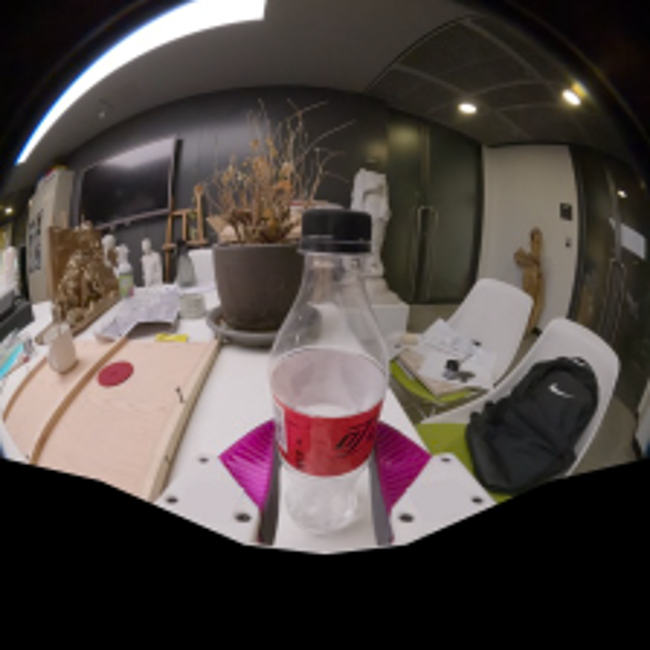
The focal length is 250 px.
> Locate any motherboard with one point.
I don't see any motherboard in this image.
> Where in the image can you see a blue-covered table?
I can't tell, because I don't see any blue-covered table.
> is the spot at (535, 259) nearer to camera compared to the potted plant at (262, 277)
Answer yes or no.
No.
> Distance of the wooden board at (123, 422) from the lens? No need to be exact.
About 250 mm.
